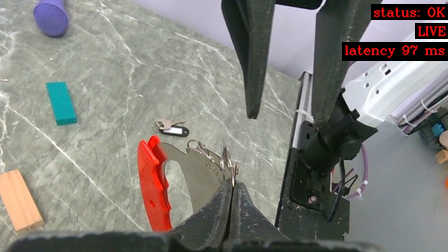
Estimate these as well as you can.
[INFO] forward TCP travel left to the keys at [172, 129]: 23.4 cm
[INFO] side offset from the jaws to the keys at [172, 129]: left 11.8 cm
